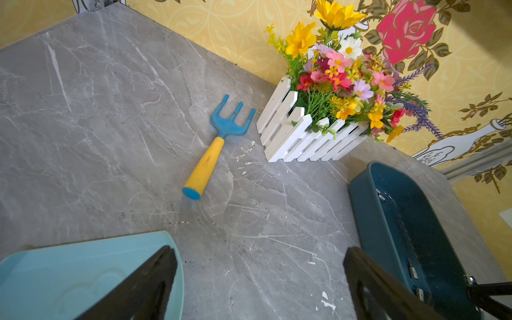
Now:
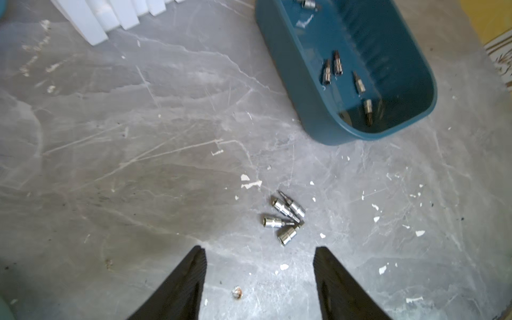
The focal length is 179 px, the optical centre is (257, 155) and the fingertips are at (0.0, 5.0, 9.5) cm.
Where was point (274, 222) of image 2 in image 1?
out of view
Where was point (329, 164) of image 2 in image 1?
out of view
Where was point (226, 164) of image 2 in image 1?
[315, 276]
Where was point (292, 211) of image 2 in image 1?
out of view
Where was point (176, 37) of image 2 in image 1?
[305, 177]
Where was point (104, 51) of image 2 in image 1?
[271, 167]
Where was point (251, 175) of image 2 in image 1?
[329, 295]
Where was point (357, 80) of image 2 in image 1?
[411, 266]
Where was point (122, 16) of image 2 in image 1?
[286, 156]
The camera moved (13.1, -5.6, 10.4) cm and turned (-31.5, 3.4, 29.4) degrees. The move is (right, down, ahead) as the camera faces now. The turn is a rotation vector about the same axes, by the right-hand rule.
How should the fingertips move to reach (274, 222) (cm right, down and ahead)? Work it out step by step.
Match in image 1: out of view, so can't triangulate
Estimated depth ≈ 18.4 cm
Right of the camera ≈ 1.8 cm
Down from the camera ≈ 6.5 cm
Offset = (right, down, depth) − fingertips = (1.8, 6.5, 18.4) − (0.0, 5.0, 9.5) = (1.8, 1.5, 8.9) cm
Would the fingertips close on that exact spot? no
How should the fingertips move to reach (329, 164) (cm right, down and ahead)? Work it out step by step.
Match in image 1: out of view, so can't triangulate
Estimated depth ≈ 22.6 cm
Right of the camera = (x − centre x) × depth / focal length = (329 − 257) × 22.6 / 179 = 9.1 cm
Down from the camera = (y − centre y) × depth / focal length = (164 − 155) × 22.6 / 179 = 1.1 cm
Offset = (right, down, depth) − fingertips = (9.1, 1.1, 22.6) − (0.0, 5.0, 9.5) = (9.1, -3.9, 13.1) cm
Would the fingertips close on that exact spot? no
